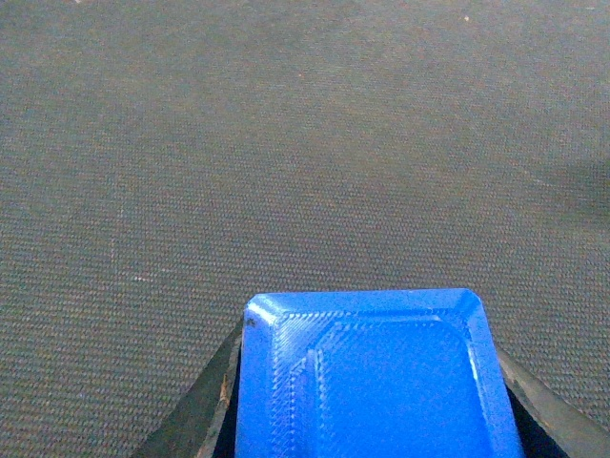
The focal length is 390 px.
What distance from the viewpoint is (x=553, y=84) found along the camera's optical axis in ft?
0.749

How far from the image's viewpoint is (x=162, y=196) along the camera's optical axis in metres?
0.172

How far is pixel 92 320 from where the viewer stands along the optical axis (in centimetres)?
13.9

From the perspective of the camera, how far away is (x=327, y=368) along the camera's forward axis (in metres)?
0.068

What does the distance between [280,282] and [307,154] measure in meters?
0.072

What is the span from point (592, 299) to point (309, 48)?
0.206m

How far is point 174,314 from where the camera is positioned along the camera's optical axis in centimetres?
14.1

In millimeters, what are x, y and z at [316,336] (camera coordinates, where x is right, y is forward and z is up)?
(0, 71, -18)

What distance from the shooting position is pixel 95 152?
187mm

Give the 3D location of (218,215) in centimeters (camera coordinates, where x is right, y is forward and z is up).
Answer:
(-4.1, 16.7, 1.0)

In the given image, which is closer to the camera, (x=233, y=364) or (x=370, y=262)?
(x=233, y=364)

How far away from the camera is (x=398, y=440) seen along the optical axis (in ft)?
0.204

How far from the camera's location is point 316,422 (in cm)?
6.3

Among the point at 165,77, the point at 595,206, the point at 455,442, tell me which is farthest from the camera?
the point at 165,77

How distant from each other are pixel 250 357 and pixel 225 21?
0.261 meters

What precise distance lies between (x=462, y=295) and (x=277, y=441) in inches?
1.71

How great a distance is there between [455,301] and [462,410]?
19 mm

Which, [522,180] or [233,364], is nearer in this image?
[233,364]

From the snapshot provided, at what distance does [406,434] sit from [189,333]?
3.74 inches

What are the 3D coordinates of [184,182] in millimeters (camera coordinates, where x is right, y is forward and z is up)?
(-60, 177, 26)

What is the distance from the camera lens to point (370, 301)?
74 millimetres

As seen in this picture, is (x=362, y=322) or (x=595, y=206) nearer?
(x=362, y=322)

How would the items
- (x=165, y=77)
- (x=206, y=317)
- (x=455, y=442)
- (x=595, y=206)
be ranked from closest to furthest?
(x=455, y=442), (x=206, y=317), (x=595, y=206), (x=165, y=77)
